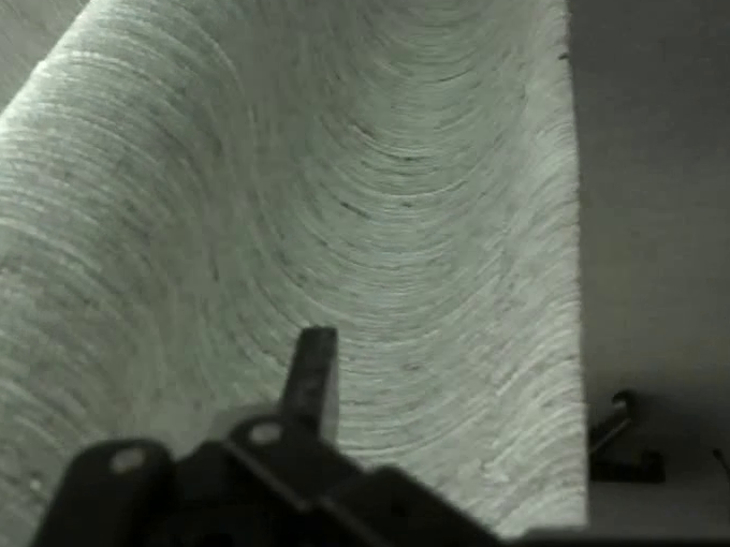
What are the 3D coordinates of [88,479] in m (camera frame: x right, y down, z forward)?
(-0.036, 0.027, 0.106)

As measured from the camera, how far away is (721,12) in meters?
1.409

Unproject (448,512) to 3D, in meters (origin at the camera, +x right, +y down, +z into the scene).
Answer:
(0.010, 0.028, 0.092)

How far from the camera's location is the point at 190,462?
0.388 feet

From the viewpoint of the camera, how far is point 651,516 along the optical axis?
2.545 metres

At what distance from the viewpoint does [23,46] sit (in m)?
0.523

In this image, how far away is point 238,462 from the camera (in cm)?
11.2

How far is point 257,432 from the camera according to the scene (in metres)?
0.116

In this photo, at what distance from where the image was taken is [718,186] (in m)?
1.661

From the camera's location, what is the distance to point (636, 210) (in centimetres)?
174.2

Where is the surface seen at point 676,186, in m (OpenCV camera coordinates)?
(0.676, -0.190, 1.679)

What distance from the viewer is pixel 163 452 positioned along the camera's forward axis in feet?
0.369
